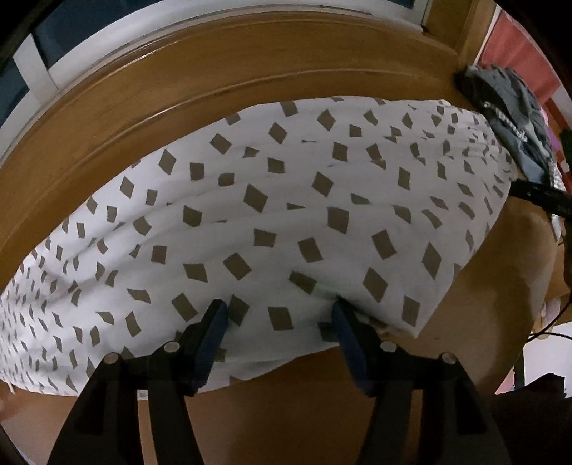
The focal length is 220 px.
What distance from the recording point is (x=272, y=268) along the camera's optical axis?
12.0 centimetres

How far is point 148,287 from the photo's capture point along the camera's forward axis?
0.117m

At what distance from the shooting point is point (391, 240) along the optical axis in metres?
0.122

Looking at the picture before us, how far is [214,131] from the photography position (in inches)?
5.89

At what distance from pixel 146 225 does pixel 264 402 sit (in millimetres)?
144

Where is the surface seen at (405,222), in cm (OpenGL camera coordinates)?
(7.9, 1.3, -12.6)

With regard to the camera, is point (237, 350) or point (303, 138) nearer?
point (237, 350)

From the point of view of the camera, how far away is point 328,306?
0.382ft

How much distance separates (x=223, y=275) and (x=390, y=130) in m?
0.180

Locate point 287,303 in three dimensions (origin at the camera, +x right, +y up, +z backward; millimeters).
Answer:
(2, -33, -116)

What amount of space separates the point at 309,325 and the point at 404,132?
0.181 m

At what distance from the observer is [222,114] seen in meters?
0.188

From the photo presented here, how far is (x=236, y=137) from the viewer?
151mm

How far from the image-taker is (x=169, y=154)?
0.143 meters

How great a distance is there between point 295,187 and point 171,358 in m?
0.117

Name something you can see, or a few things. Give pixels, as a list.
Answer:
- wooden table (286, 401)
